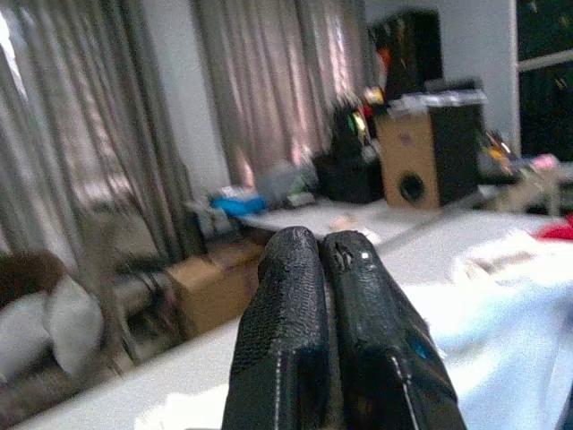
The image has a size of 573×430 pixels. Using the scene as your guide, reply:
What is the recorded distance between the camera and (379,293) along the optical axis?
6.6 cm

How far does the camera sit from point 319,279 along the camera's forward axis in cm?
7.2

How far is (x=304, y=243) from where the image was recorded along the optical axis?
0.085 meters

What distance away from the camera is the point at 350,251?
3.13 inches

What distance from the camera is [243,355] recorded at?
6.0cm

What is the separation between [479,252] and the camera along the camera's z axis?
0.652 m

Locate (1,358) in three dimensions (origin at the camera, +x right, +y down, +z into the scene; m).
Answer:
(-0.877, 0.432, 1.101)

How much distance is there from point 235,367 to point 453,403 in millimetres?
36

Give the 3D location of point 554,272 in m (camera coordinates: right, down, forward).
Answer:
(0.425, 0.089, 0.571)

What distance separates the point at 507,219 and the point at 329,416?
1.116m

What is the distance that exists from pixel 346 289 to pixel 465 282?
2.056 feet

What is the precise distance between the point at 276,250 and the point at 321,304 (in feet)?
0.068

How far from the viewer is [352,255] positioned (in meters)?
0.078

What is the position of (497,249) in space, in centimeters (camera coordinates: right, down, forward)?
(37.9, 5.9, 65.0)

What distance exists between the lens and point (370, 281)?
6.9 cm

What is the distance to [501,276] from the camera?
60.9 centimetres
